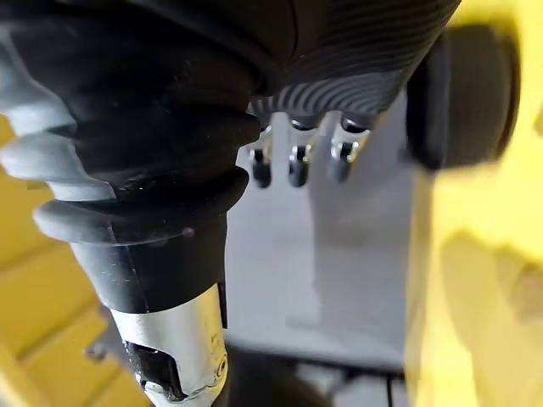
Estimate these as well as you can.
Camera distance of the spot at pixel (358, 88) in mm? Number only.
93
Depth reading at the spot at pixel (219, 203) in mm? Number only.
70
Find the distance between the spot at pixel (128, 320) and the camera. Report lengths in mm. Number only.
85
I wonder if the spot at pixel (203, 381) is further away from the camera than the spot at pixel (92, 251). (yes/no)
Yes.
Measure how far the spot at pixel (219, 203) and the spot at pixel (203, 381) are from each other. Report lengths in mm. Number only.
72
i need the depth for the spot at pixel (320, 55)
Report lengths in mm. Number only.
72
Compute the depth of the spot at pixel (130, 306) in camera coordinates. Report lengths in mm. Number only.
82
